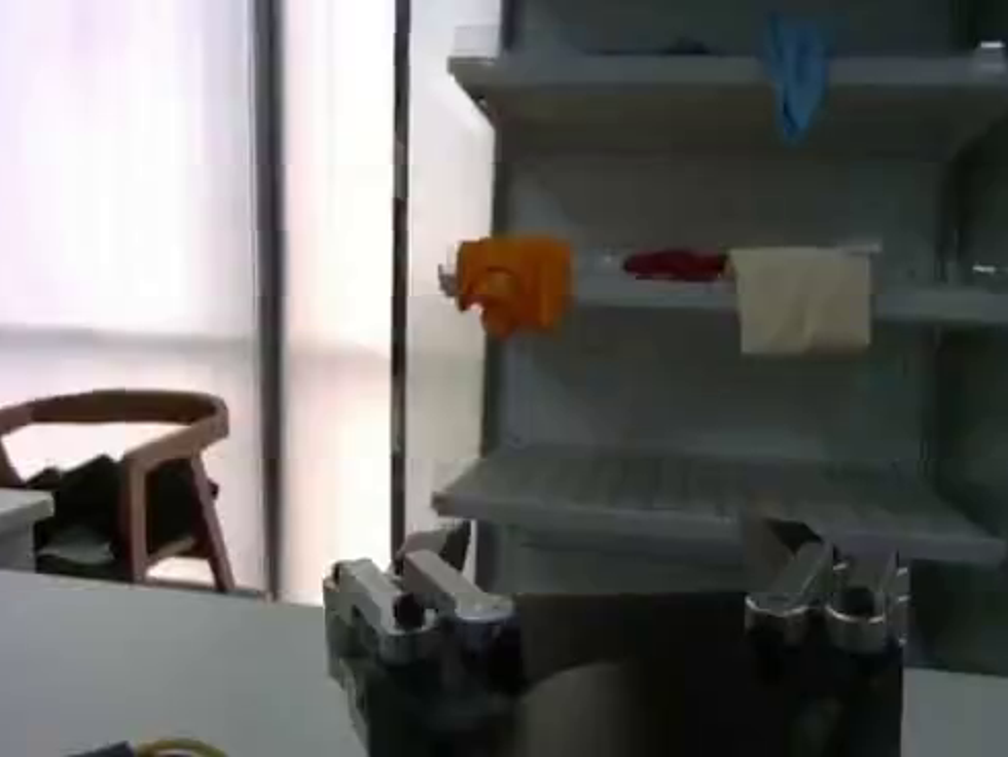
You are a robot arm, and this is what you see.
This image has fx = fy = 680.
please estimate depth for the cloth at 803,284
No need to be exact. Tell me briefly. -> It's roughly 40 inches from the lens.
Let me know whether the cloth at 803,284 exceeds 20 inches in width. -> No.
